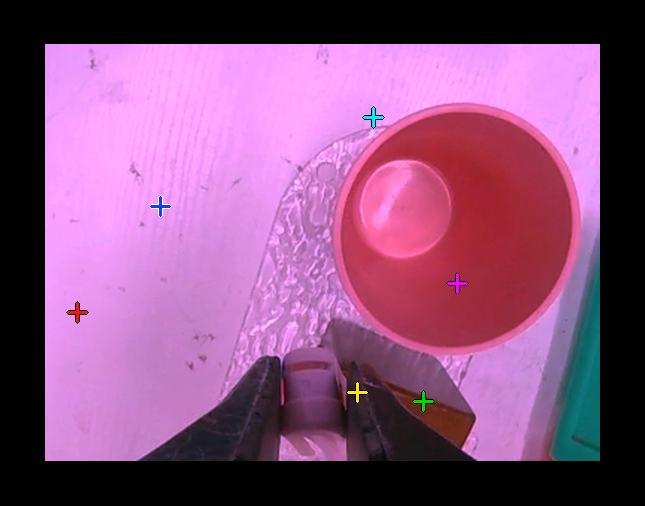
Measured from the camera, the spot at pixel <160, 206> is 29.0 cm away.
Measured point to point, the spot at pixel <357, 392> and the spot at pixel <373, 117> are 19.4 cm apart.
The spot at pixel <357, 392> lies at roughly 11.7 cm from the camera.
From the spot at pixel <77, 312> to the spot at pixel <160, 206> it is 7.0 cm.
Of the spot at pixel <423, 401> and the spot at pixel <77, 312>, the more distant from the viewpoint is the spot at pixel <77, 312>.
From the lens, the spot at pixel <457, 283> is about 24.4 cm away.
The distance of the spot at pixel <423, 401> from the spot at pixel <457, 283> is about 5.2 cm.
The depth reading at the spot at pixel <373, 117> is 28.6 cm.
